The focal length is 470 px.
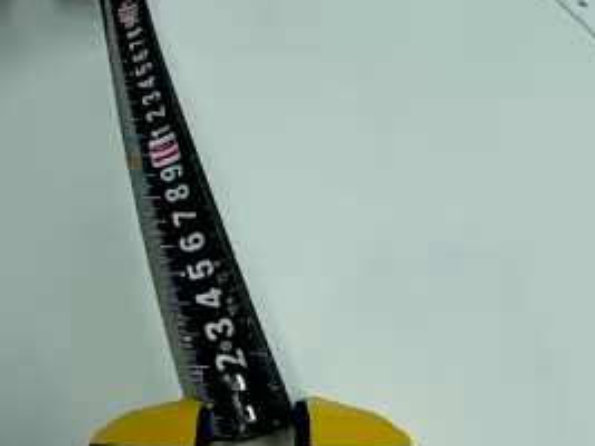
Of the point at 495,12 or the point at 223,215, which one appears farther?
the point at 495,12

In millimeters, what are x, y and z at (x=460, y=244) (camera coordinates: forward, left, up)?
(172, -62, -9)

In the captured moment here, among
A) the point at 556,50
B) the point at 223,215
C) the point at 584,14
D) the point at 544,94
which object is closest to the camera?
the point at 223,215

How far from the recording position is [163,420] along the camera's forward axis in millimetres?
92

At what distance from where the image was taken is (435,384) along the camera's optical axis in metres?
0.143

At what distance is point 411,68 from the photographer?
0.726 ft

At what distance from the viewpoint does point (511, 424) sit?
13.8 centimetres

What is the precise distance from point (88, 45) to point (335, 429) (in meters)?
0.210

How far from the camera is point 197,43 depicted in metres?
0.216

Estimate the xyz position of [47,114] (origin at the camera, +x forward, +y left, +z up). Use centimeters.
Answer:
(18.4, 11.0, 4.6)

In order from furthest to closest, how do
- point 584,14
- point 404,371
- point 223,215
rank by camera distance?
point 584,14 → point 223,215 → point 404,371

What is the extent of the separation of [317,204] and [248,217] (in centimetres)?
2.6

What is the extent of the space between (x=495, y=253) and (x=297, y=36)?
141 millimetres

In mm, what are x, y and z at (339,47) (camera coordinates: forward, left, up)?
(223, -22, 86)

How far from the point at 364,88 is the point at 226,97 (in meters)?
0.064

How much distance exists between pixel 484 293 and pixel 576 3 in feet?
0.907

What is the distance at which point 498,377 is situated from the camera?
146 millimetres

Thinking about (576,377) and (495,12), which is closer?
(576,377)

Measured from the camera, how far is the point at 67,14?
0.735 ft

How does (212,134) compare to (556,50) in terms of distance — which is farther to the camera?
(556,50)

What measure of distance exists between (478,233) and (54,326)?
157 mm

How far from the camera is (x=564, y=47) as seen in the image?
25.3 cm

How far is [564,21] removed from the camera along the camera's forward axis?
273 mm
